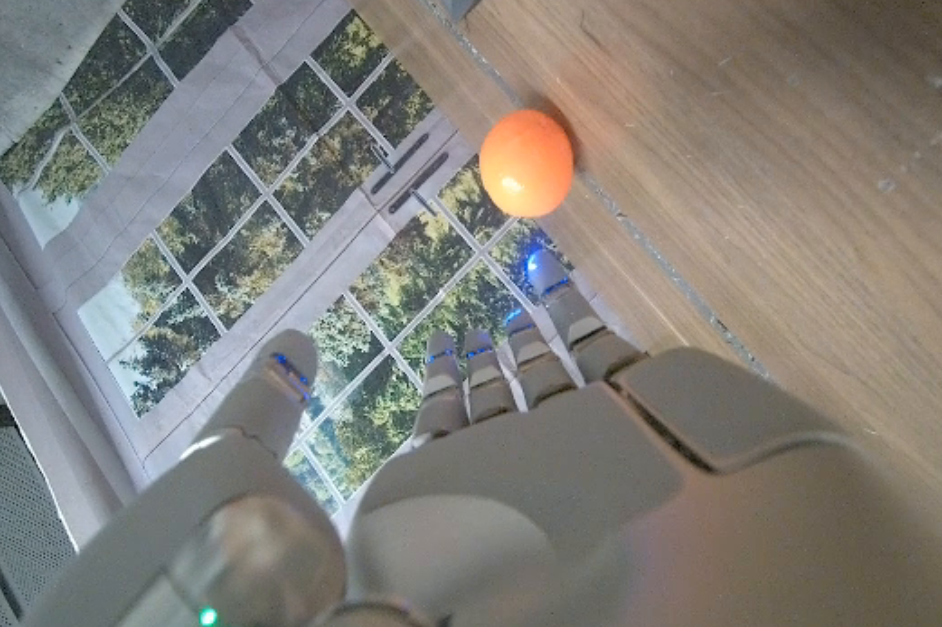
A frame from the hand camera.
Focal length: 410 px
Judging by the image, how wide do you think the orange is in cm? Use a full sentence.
The physical width of the orange comes out to 7.1 cm.
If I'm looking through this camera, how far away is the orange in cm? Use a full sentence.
The estimated depth of the orange from the camera is 29.7 cm.
